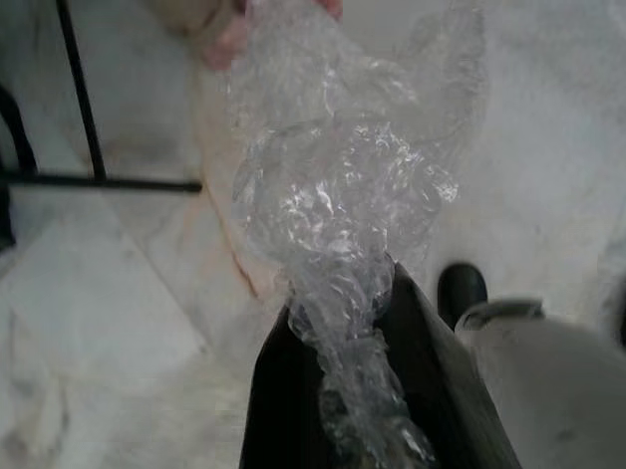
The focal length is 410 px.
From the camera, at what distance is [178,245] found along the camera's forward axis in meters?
0.726

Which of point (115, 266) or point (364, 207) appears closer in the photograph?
point (364, 207)

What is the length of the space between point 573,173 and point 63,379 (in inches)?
37.45

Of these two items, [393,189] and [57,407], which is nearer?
[393,189]

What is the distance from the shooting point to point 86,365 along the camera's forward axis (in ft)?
2.438

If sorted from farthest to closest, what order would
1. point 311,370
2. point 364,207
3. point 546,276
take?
1. point 546,276
2. point 364,207
3. point 311,370

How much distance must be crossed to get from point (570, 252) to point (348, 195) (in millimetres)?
624

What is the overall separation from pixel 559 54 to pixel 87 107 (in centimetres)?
79.5

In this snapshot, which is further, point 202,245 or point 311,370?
point 202,245

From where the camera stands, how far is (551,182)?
0.597 meters

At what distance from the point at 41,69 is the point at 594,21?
101.1 centimetres

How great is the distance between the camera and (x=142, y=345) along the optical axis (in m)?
0.712

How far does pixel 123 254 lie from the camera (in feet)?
2.376

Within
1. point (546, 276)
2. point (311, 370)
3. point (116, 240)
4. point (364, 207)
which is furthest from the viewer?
point (116, 240)

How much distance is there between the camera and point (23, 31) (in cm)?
83.7

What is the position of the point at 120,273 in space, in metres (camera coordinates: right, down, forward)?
(-0.351, 0.071, 0.725)

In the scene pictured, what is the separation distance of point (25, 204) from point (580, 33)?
1.043 meters

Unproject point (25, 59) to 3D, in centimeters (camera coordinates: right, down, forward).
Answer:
(-60.3, -36.8, 83.3)

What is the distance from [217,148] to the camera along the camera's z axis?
73.0 cm

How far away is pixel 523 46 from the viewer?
24.17 inches

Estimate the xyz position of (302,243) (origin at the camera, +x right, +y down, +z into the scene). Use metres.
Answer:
(-0.002, 0.002, 0.077)

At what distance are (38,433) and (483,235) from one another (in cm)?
87.9

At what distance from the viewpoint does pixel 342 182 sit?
8.3 cm
